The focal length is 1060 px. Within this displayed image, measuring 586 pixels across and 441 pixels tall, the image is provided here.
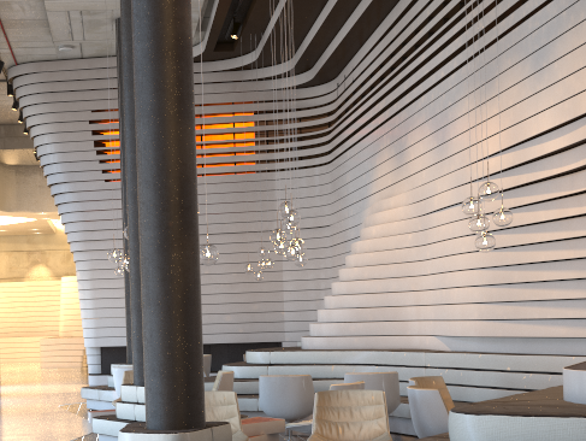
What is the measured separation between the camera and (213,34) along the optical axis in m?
17.5

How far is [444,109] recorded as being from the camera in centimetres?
1230

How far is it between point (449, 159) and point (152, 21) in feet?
20.2

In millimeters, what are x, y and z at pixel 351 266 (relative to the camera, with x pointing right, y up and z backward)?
(779, -630, -14465)

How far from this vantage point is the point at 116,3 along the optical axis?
15.7 m

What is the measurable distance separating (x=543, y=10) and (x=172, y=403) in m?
5.18

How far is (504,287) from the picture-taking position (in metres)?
11.1

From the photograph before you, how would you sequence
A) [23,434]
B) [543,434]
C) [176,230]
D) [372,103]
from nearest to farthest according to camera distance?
1. [543,434]
2. [176,230]
3. [23,434]
4. [372,103]

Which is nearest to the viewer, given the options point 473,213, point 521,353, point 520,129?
point 473,213

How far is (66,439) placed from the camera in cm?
1214

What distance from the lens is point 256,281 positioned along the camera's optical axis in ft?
62.6

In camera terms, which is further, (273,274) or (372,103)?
(273,274)

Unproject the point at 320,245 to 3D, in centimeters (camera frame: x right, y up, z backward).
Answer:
(47, -44, -1874)

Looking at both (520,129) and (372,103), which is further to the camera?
(372,103)

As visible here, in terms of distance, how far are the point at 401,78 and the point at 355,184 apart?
9.49 feet

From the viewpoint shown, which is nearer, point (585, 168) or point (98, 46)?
point (585, 168)

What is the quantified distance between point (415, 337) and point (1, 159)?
20.0 m

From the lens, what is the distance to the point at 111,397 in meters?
15.4

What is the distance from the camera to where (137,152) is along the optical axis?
6608 mm

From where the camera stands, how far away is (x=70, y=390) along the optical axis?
67.7 ft

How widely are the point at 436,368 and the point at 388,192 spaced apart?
3.32 metres

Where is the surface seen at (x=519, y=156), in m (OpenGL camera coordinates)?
(2.06, 0.57, -10.26)

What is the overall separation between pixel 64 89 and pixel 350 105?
536cm
